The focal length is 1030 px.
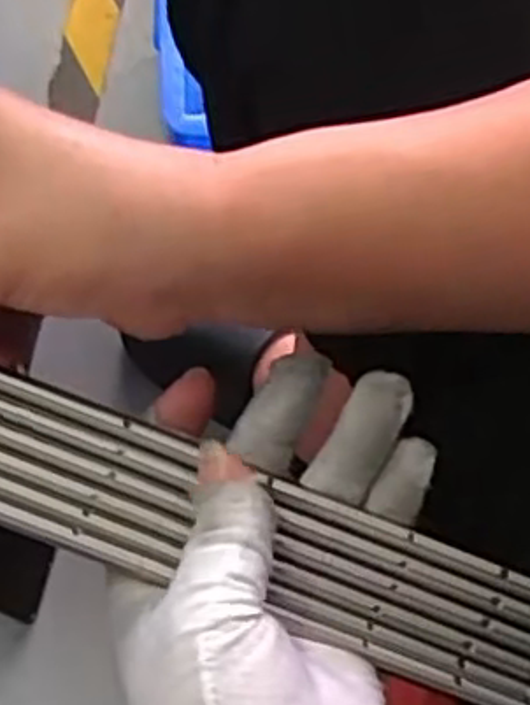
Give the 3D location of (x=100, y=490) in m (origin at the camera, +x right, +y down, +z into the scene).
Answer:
(-0.050, 0.042, 0.310)

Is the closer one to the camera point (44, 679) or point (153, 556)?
point (153, 556)

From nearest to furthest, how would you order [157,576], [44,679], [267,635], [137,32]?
[267,635]
[157,576]
[44,679]
[137,32]

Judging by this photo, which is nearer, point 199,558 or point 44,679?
point 199,558

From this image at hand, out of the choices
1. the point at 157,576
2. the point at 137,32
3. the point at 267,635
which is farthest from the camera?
the point at 137,32

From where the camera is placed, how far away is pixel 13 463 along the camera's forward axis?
1.007 ft

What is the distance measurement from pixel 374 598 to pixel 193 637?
78 millimetres

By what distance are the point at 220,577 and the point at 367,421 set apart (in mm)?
74

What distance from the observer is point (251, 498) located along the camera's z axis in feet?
0.970

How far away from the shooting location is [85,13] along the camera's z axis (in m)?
0.864

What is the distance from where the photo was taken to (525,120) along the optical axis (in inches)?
12.59

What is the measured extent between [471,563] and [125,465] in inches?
4.50

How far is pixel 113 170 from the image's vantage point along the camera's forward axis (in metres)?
0.286

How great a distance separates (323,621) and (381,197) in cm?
12.8

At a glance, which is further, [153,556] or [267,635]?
[153,556]

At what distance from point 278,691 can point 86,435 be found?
0.100 meters

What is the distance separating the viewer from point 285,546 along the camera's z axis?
322 millimetres

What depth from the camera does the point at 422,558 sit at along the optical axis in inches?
12.85

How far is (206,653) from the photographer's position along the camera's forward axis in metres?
0.264

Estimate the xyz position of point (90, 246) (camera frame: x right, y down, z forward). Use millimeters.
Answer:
(-48, -28, 283)

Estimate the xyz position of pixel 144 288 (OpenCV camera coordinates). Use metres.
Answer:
(-0.034, -0.018, 0.294)

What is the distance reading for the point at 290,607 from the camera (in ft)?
1.030

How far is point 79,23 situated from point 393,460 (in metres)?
0.637
